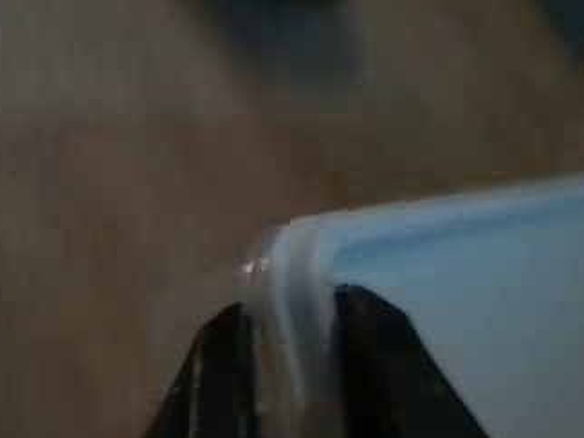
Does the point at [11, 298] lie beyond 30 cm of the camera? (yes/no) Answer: no
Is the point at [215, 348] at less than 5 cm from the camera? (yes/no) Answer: no
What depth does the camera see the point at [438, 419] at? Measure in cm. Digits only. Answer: 7.9
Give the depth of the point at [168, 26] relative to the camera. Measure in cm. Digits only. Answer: 28.7
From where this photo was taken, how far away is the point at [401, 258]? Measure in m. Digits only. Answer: 0.128
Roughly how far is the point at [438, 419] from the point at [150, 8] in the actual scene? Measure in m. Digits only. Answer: 0.243
